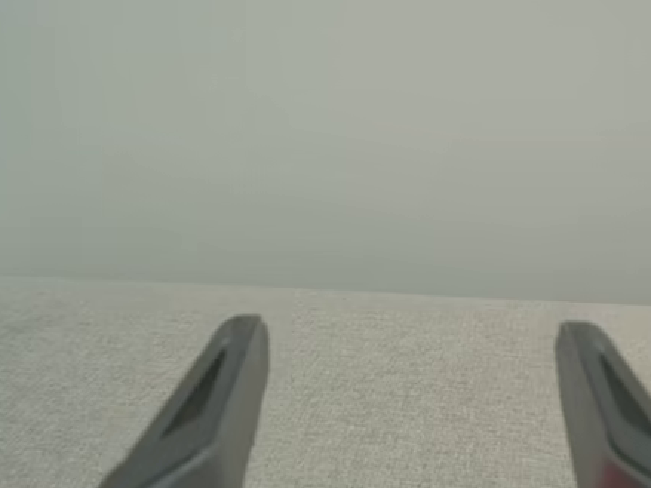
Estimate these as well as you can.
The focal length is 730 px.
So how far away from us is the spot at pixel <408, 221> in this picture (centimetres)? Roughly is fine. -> about 68 centimetres
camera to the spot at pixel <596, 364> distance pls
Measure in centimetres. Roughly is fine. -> about 10 centimetres
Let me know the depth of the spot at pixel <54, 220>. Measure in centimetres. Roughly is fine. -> about 84 centimetres
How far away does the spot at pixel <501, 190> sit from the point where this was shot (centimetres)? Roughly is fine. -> about 63 centimetres
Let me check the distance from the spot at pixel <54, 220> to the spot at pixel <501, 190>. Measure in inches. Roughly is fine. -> about 20 inches
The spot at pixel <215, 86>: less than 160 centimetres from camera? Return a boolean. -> true
